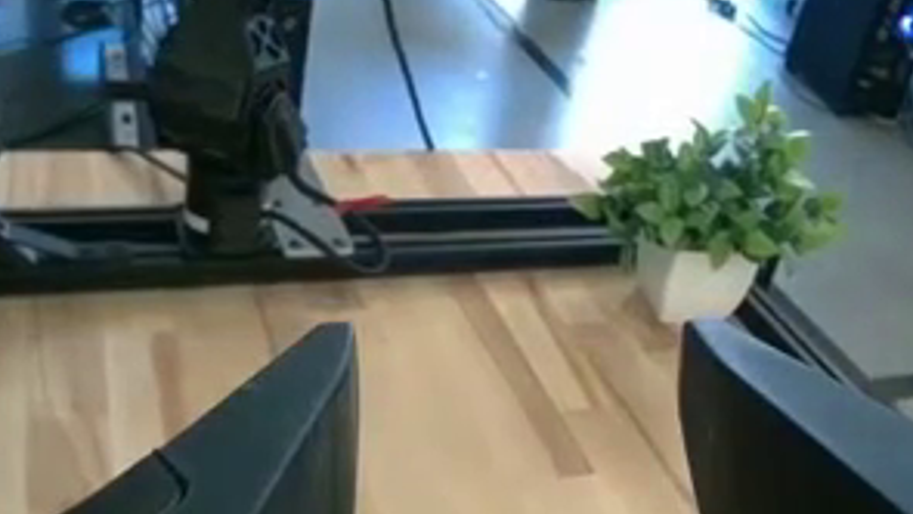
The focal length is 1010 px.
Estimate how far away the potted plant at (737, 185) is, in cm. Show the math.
Physical size: about 14.4 cm
Opposite edges: (634, 259), (806, 137)
Size in pixels = sqrt((806 - 634)^2 + (259 - 137)^2) = 211 px
Distance = focal length * physical size / size in pixels = 1010 * 14.4 / 211 = 68.9 cm
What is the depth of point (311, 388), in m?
0.09
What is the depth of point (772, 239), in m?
0.65
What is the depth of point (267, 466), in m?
0.07
